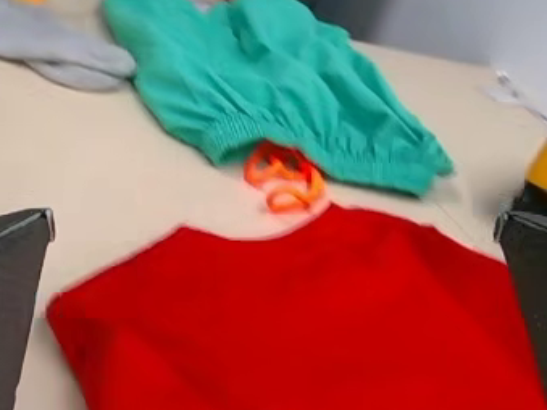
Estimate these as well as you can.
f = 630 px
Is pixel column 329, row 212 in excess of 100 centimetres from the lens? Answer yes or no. No.
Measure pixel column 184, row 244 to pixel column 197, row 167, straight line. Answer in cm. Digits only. 11.1
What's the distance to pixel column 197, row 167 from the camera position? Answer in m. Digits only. 0.448
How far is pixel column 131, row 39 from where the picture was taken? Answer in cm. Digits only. 55.8
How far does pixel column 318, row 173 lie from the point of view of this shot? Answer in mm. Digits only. 498
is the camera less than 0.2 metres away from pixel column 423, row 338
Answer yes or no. No.
